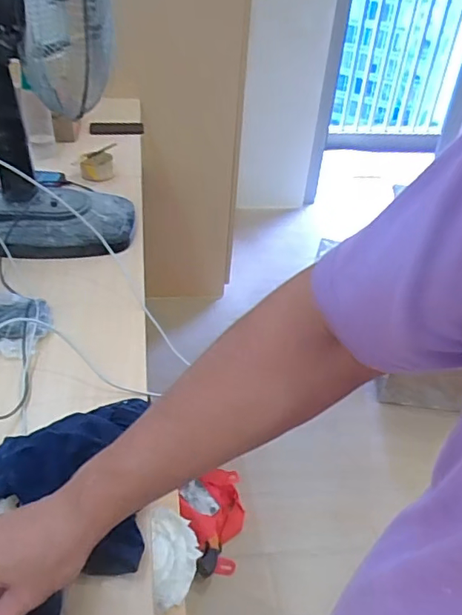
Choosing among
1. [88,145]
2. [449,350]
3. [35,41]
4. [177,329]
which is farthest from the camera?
[177,329]

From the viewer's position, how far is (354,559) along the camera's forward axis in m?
1.379

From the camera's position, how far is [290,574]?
1.339 meters

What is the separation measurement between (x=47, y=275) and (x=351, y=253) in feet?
2.311

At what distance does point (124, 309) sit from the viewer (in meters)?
0.858

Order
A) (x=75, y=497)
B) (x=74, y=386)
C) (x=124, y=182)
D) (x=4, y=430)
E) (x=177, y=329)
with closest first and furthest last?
(x=75, y=497), (x=4, y=430), (x=74, y=386), (x=124, y=182), (x=177, y=329)

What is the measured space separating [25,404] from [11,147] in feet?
1.676

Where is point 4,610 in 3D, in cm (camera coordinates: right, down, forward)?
(-17.3, 23.0, 36.5)

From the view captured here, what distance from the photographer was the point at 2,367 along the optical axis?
0.713 meters

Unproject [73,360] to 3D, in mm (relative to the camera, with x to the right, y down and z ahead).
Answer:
(-229, 78, 737)

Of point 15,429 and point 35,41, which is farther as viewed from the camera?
point 35,41

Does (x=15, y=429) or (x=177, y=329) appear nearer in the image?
(x=15, y=429)

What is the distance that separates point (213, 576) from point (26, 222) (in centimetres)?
98.1

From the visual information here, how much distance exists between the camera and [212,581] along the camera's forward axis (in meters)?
1.283

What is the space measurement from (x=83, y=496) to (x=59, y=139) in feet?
4.062

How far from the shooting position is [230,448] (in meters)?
0.371

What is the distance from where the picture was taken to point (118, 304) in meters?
0.868

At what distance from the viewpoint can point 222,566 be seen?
51.73 inches

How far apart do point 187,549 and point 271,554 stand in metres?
0.647

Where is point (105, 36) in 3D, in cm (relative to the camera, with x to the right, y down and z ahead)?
(-19.4, -41.3, 84.1)

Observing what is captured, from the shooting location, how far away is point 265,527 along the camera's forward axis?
1.403 m

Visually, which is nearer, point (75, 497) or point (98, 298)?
point (75, 497)

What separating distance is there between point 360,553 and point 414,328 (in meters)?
1.330
